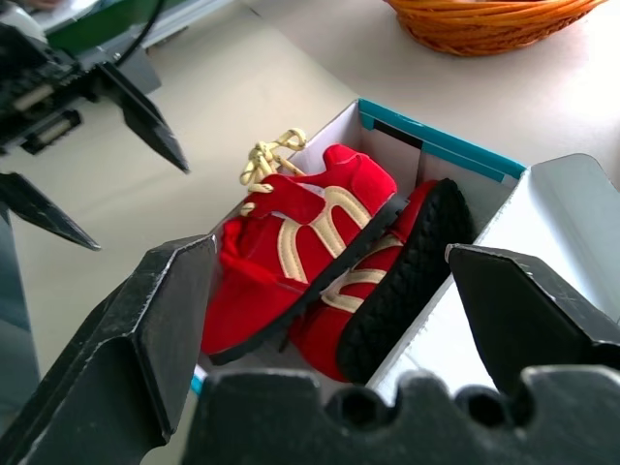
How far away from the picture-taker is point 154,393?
6.2 cm

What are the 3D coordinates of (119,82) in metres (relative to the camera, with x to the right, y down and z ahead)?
(-0.115, -0.091, 0.234)

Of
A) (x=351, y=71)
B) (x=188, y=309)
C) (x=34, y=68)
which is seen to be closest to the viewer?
(x=188, y=309)

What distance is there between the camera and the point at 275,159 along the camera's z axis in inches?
9.95

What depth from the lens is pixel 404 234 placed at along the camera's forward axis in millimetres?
247

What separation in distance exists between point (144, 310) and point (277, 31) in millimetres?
521

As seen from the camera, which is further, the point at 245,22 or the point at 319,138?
the point at 245,22

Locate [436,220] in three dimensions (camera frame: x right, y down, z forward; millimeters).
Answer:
(83, -7, 246)

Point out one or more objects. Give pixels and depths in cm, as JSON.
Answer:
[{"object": "dark sole", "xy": [402, 275], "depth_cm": 23.3}]

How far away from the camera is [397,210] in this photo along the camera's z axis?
0.806 feet

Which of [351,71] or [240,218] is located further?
[351,71]

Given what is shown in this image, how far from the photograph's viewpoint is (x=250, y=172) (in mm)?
247

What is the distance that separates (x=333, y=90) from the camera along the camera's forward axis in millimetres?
411

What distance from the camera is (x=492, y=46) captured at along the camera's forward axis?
36.7 centimetres

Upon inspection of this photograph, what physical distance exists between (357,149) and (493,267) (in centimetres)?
23.2

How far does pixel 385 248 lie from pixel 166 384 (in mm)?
200

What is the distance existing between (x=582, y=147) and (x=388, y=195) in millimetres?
177

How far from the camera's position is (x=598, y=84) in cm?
33.5
